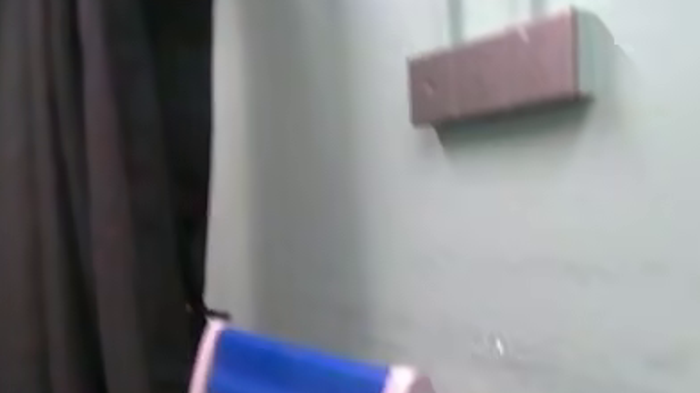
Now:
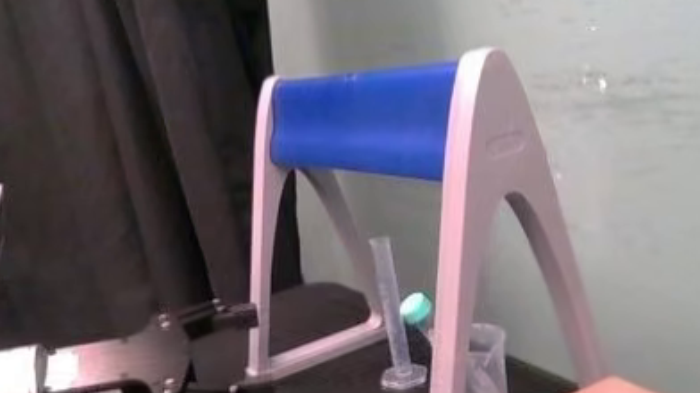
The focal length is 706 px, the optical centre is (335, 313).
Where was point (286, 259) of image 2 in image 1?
out of view
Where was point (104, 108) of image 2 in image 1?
[39, 288]
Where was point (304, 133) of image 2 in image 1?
[243, 381]
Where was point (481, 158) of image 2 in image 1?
out of view
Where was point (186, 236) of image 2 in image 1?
out of view
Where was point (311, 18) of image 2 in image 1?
[246, 228]
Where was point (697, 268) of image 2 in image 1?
out of view
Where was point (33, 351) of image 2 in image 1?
out of view
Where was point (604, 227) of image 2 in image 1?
out of view
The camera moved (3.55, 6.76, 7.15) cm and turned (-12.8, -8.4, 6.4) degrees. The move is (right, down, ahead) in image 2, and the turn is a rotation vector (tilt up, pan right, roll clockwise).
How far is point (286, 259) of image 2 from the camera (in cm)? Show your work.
Match in image 1: out of view, so can't triangulate
Depth by eye ≈ 136.5 cm
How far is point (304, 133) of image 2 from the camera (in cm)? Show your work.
Match in image 1: (243, 381)
Lens distortion: small
Corrected for the turn = (243, 381) rotated by (12.8, 8.4, -6.4) degrees = (346, 227)
Disparity in y = 227 - 133 = 94 px
Pixels from centre = 227 - 313 = -86 px
Depth = (focal length * move down - pixels from centre * move ahead) / disparity = (706 * 6.76 - (-86) * 7.15) / 94 = (4772.56 - (-614.9)) / 94 = 5387.46 / 94 = 57.3 cm
